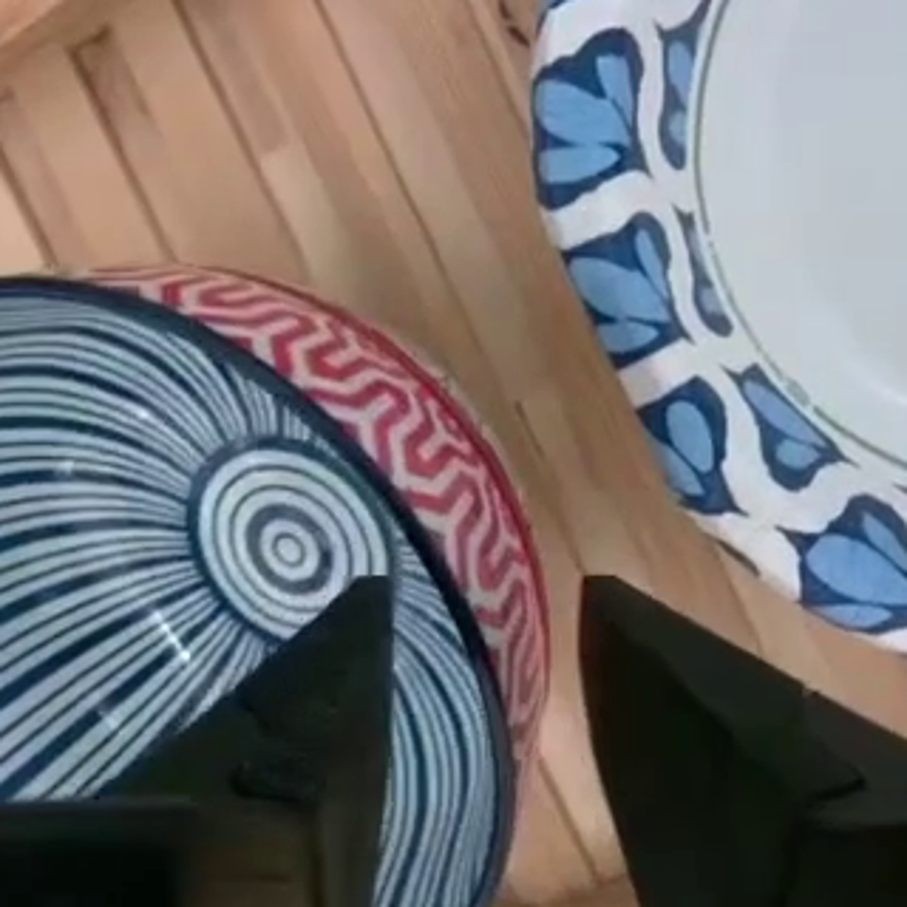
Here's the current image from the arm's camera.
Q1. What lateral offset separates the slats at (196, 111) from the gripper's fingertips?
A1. 53 mm to the left

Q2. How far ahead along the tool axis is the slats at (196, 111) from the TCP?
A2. 105 mm

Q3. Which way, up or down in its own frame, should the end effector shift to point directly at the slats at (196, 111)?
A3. up

